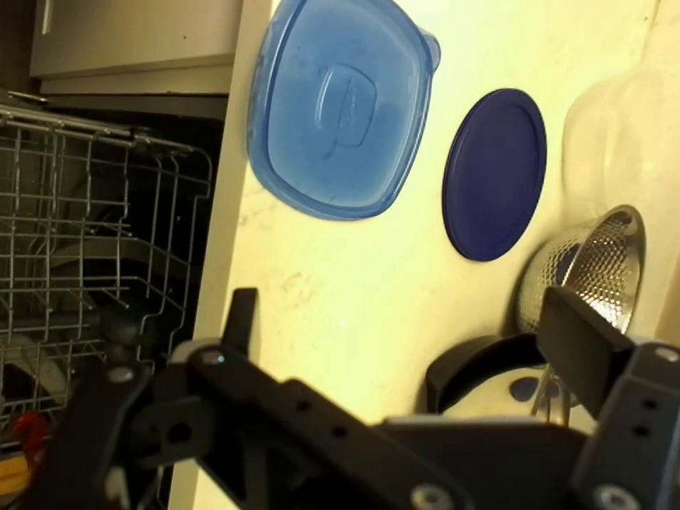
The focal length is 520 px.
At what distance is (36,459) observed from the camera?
62.6 cm

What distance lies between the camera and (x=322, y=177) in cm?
40.3

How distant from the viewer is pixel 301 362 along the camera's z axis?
44.1 cm

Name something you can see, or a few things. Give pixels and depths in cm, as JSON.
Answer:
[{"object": "round dark-blue lid", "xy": [495, 173], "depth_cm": 56.2}]

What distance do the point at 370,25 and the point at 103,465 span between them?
0.38 m

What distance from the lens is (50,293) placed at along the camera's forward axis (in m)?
0.65

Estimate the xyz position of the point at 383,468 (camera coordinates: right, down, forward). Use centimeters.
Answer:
(0.6, 3.0, 7.4)

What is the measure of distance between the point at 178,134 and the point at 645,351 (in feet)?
1.78

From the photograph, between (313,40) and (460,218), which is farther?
(460,218)

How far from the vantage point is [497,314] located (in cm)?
64.3

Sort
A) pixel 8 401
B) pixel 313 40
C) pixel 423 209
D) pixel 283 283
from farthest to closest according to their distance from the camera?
pixel 8 401 → pixel 423 209 → pixel 283 283 → pixel 313 40

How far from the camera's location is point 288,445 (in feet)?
0.28

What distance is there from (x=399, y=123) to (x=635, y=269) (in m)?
0.39

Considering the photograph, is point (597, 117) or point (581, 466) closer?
point (581, 466)

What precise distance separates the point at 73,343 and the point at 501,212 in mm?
566

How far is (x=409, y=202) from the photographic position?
486 mm

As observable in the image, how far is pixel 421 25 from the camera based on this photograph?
444 millimetres

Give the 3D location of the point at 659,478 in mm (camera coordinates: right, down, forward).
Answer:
(44, 31, 74)
